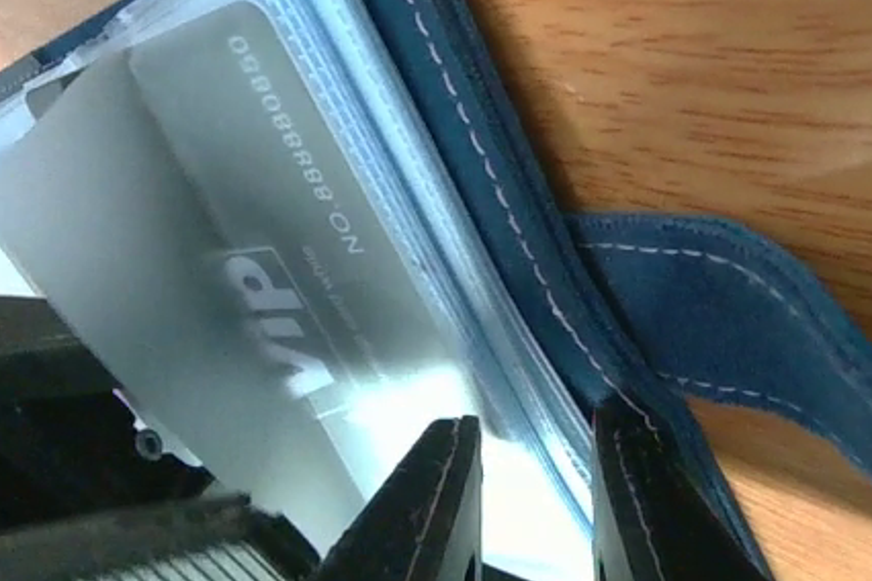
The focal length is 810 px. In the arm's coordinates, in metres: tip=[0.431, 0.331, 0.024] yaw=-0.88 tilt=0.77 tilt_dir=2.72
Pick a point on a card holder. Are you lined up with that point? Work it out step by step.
Card holder: pixel (649, 309)
Where the gripper would land if it went straight down: (544, 450)
Error right in the image ~ 0.008 m
Error up in the image ~ 0.027 m
Image right, in the arm's axes = (cos(yaw), sin(yaw)) = (cos(-0.88), sin(-0.88)) = (0.637, -0.771)
Image up, in the arm's axes = (-sin(yaw), cos(yaw)) = (0.771, 0.637)
Move = error right * image right + error up * image up = 0.008 * (0.637, -0.771) + 0.027 * (0.771, 0.637) = (0.026, 0.011) m
New position = tip + move = (0.431, 0.331) + (0.026, 0.011) = (0.457, 0.342) m
Distance to move = sqrt(0.026**2 + 0.011**2) = 0.028 m
Lined up (within 0.02 m)? 0.028 >= 0.02, so no
